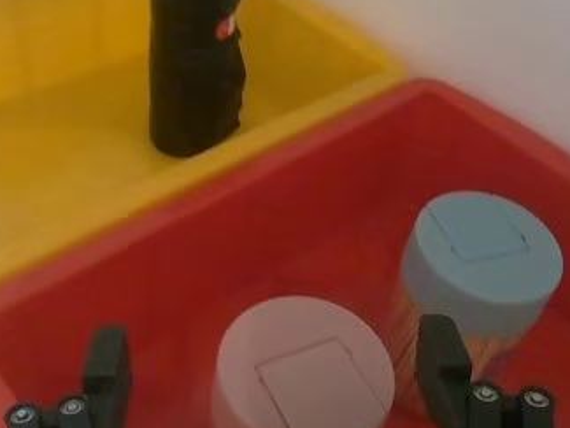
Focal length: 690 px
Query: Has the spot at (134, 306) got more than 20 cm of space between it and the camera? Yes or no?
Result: Yes
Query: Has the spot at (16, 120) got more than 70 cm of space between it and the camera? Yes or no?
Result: No
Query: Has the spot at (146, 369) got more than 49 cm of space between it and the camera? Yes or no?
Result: No
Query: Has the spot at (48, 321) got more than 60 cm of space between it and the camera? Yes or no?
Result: No
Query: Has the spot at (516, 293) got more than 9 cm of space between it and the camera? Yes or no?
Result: Yes
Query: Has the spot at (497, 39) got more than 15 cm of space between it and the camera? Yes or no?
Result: Yes
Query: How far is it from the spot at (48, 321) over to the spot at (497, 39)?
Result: 22.2 cm
